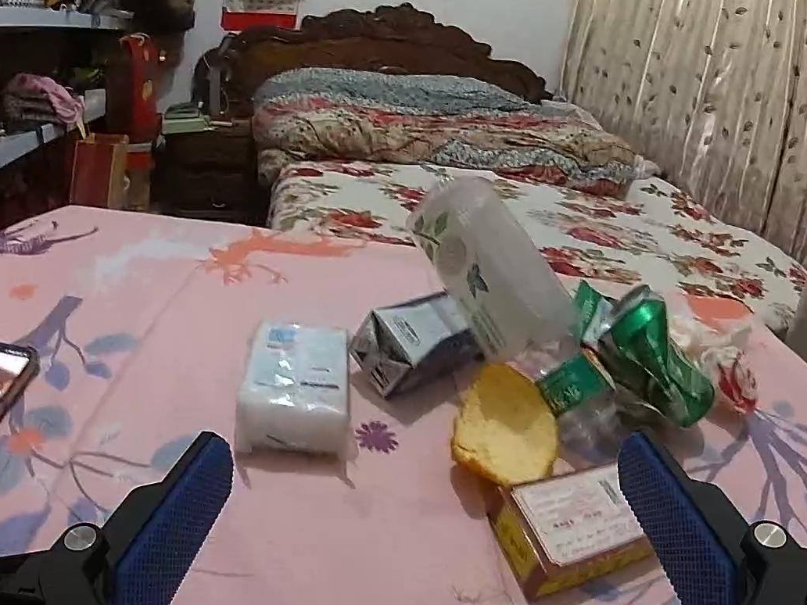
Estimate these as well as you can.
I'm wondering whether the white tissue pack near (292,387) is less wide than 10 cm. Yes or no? Yes
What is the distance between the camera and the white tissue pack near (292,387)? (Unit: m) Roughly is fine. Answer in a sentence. The white tissue pack near (292,387) lies at roughly 0.26 m from the camera.
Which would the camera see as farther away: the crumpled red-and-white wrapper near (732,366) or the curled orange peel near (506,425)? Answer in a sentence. Comparing the crumpled red-and-white wrapper near (732,366) with the curled orange peel near (506,425), the object at greater depth is the crumpled red-and-white wrapper.
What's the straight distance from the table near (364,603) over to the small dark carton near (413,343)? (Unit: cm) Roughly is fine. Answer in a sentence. A straight line from the table near (364,603) to the small dark carton near (413,343) would be 16 cm long.
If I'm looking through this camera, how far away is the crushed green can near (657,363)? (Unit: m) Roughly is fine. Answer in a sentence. From the viewpoint of this photo, the crushed green can near (657,363) is 0.30 m away.
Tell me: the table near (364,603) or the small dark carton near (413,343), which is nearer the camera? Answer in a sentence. Between the table near (364,603) and the small dark carton near (413,343), the lens is nearest to the table.
